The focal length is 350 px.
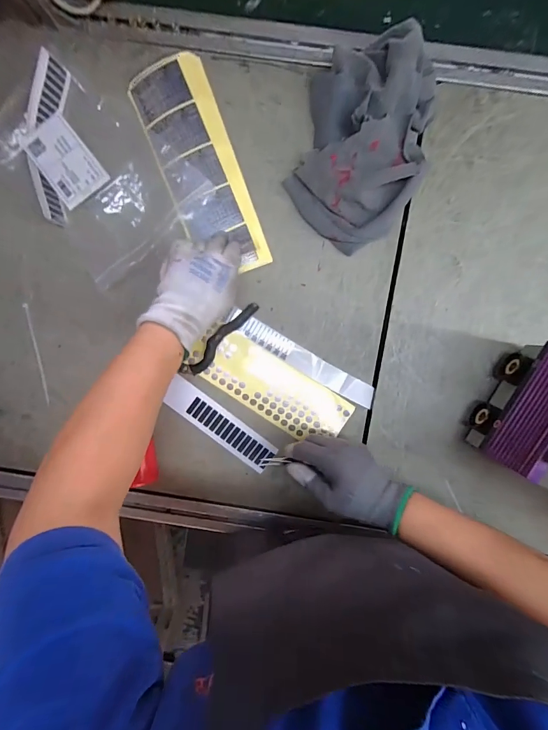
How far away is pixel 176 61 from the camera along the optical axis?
0.453 m

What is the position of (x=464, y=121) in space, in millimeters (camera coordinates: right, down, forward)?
(247, -315, 459)

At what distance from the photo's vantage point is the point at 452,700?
189 millimetres

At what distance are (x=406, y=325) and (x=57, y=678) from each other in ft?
1.534

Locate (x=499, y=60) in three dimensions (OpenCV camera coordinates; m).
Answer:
(0.287, -0.386, 0.449)

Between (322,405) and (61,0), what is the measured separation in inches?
24.19

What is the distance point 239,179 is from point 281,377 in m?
0.268

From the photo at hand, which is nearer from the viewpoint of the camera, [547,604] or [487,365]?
[547,604]

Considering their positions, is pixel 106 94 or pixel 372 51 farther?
pixel 106 94

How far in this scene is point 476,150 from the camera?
46.1cm

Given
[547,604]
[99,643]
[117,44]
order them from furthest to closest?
[117,44], [547,604], [99,643]

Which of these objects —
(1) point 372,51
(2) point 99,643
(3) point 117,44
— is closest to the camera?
(2) point 99,643

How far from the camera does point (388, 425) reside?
0.495 meters

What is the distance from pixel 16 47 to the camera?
48.6 cm

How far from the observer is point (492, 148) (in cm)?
45.9

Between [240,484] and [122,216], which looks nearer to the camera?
[122,216]

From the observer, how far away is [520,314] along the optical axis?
0.478 metres

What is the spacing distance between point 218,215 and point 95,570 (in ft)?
1.345

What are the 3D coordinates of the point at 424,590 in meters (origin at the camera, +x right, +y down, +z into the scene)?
(0.103, 0.155, 0.244)

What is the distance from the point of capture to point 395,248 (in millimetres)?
472

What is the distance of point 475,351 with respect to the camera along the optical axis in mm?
482

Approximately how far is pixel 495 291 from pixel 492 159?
0.170 meters

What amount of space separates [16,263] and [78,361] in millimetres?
158
